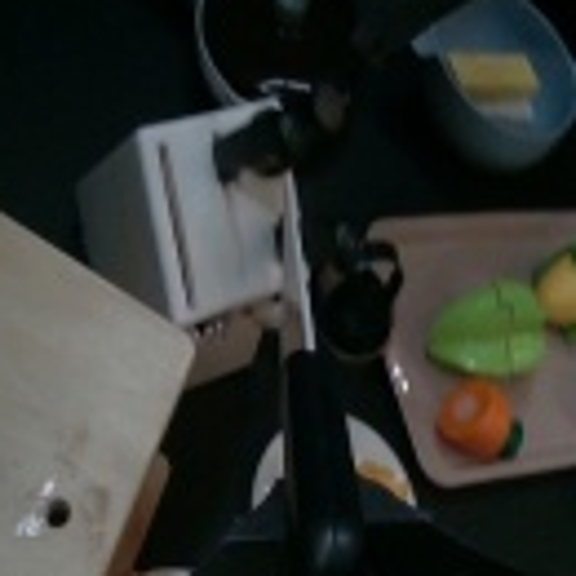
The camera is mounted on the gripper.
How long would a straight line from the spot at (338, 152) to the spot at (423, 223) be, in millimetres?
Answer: Somewhere around 70 mm.
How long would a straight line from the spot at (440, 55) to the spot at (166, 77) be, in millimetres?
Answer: Somewhere around 187 mm.
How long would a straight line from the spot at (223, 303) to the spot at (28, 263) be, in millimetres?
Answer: Somewhere around 79 mm.
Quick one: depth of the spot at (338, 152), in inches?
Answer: The spot at (338, 152) sits about 19.6 in away.
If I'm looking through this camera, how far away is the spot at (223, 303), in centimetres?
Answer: That's 30.3 cm.
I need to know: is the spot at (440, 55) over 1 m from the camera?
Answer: No.
